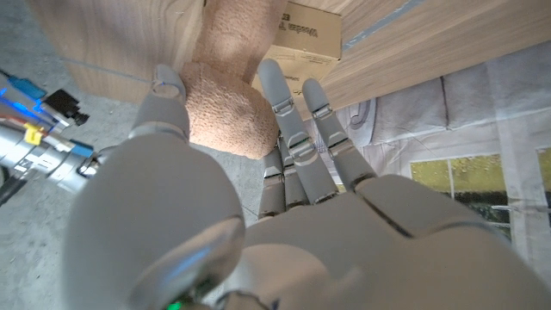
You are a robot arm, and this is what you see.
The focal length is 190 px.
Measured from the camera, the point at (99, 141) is 63.8 cm away.
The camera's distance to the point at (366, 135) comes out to 61.8 cm.
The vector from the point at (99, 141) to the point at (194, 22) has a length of 56.4 cm.
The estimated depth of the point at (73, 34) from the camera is 36.4 cm.
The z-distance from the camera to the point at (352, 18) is 30.9 cm.
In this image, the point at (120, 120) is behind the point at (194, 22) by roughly 34.9 cm.
